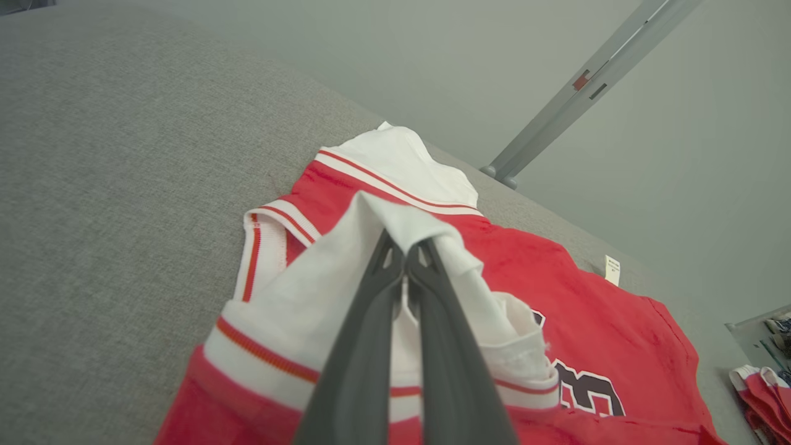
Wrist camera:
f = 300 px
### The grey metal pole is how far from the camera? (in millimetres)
470 mm.

